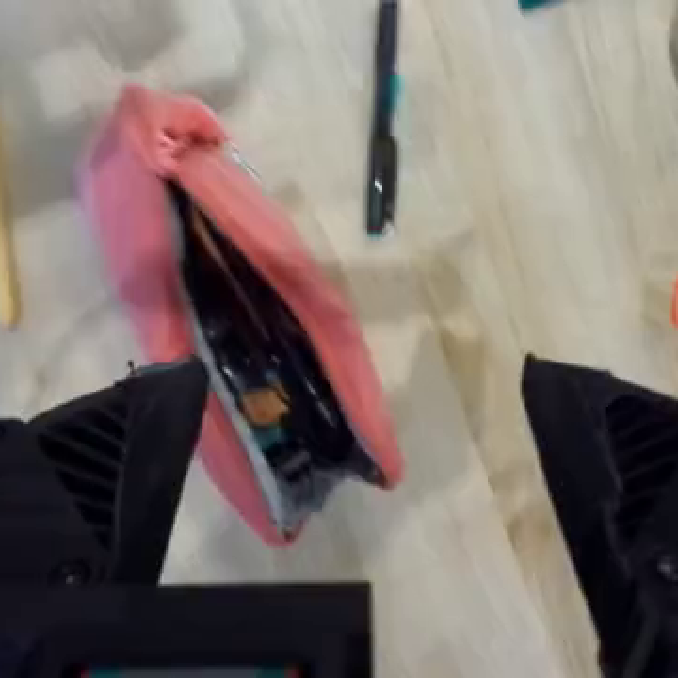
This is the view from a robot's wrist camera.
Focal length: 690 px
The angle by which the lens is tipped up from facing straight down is 12°.
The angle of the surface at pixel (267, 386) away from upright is 84°.
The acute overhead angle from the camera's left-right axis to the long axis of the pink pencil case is 66°.
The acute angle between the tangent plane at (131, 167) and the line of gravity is 29°.
